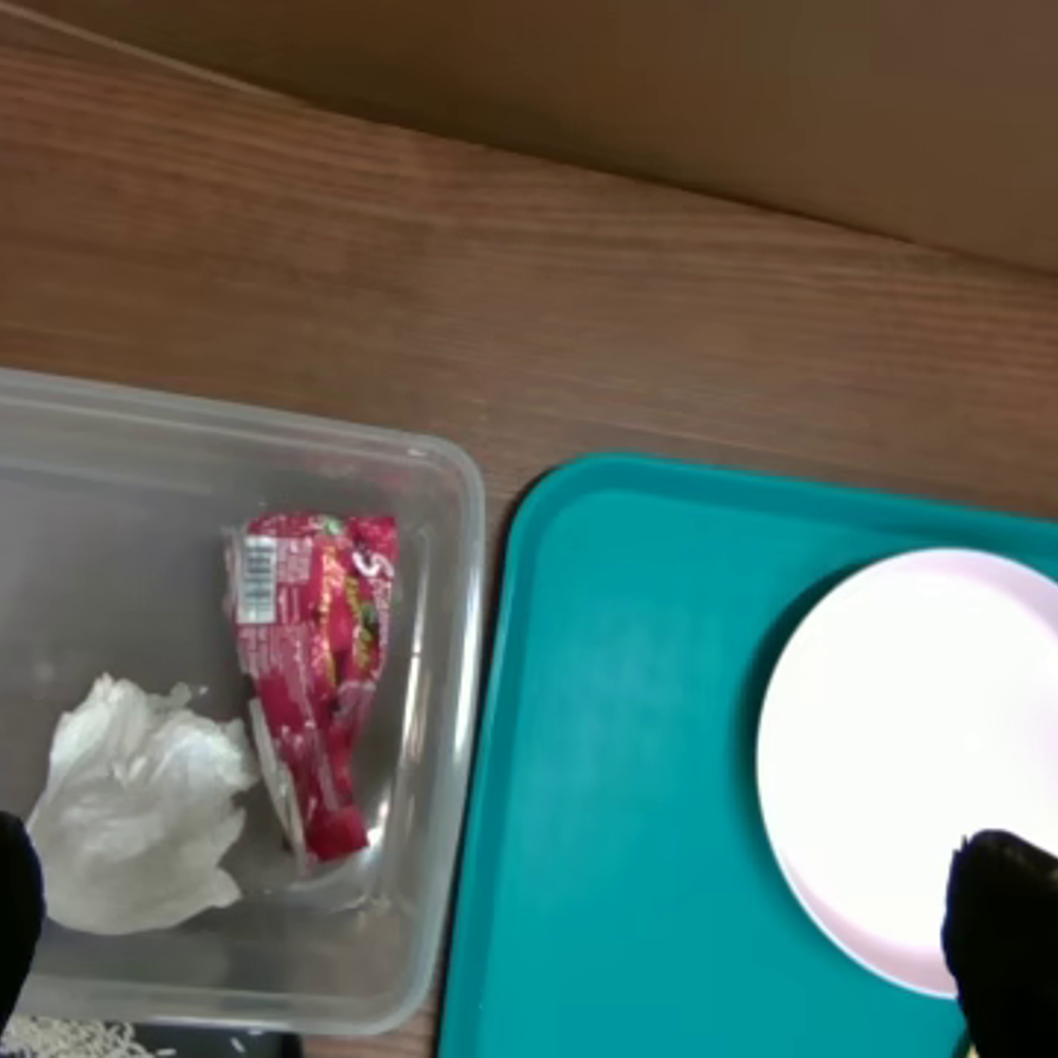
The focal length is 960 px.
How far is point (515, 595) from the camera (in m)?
0.412
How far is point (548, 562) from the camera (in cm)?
41.9
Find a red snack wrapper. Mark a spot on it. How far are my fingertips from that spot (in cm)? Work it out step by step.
Where the fingertips would meet: at (487, 868), depth ~ 9.5 cm
Red snack wrapper: at (307, 559), depth ~ 37.7 cm
Ahead = object depth - fingertip depth = 37.7 - 9.5 = 28.2 cm
Right of the fingertips ~ -7.4 cm
Down from the fingertips ~ -2.2 cm
Distance = sqrt(ahead**2 + right**2 + down**2) = sqrt(28.2**2 + (-7.4)**2 + (-2.2)**2) = 29.2 cm
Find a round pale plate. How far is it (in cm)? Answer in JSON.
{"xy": [953, 709], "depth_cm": 43.1}
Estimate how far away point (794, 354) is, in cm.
45.3
